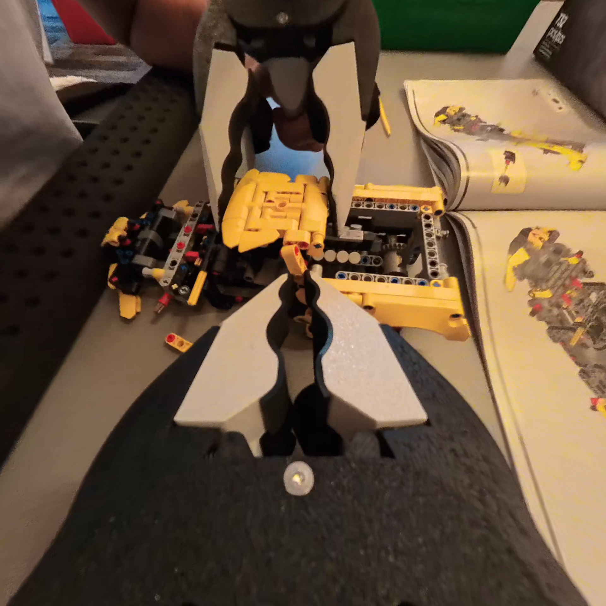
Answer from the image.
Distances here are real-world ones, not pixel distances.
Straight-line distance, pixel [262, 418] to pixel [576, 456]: 191mm.
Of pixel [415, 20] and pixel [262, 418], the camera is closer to pixel [262, 418].
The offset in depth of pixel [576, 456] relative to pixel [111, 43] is -2023mm.
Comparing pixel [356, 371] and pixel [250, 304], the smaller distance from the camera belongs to pixel [356, 371].
